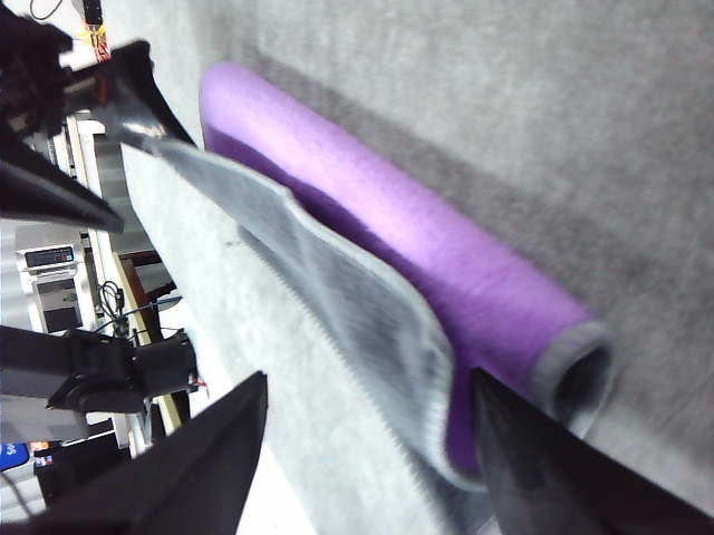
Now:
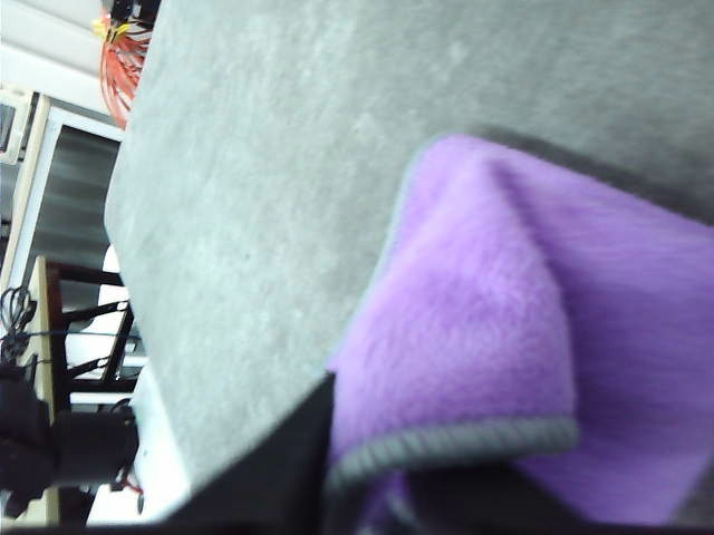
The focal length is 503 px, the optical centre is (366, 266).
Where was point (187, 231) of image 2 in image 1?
[170, 194]
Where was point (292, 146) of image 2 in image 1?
[192, 110]
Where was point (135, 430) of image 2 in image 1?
[191, 348]
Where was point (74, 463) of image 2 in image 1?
[155, 378]
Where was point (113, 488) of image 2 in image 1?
[192, 390]
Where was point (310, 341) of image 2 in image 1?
[234, 242]
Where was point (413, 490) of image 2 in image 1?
on the gripper
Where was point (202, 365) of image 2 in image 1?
[203, 285]
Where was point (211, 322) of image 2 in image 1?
[198, 254]
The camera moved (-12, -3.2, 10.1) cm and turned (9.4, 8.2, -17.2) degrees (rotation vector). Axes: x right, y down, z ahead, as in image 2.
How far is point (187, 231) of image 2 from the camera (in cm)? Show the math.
Same point in image 1: (170, 194)
Lens distortion: small
With the camera's turn undone = (170, 194) rotated by (-9.4, -8.2, 17.2) degrees = (107, 206)
Shift in x = 107 - 187 = -80 px
Pixels from centre = 107 - 366 = -259 px
Depth = (focal length · move right - pixels from centre · move ahead) / shift = (503 · (-12) - (-259) · 10.1) / (-80) = (-6036 - (-2615.9)) / (-80) = -3420.1 / (-80) = 42.8 cm
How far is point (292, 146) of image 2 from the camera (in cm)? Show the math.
Same point in image 1: (192, 110)
Lens distortion: small
With the camera's turn undone = (192, 110) rotated by (-9.4, -8.2, 17.2) degrees = (161, 135)
Shift in x = 161 - 292 = -131 px
Pixels from centre = 161 - 366 = -205 px
Depth = (focal length · move right - pixels from centre · move ahead) / shift = (503 · (-12) - (-205) · 10.1) / (-131) = (-6036 - (-2070.5)) / (-131) = -3965.5 / (-131) = 30.3 cm
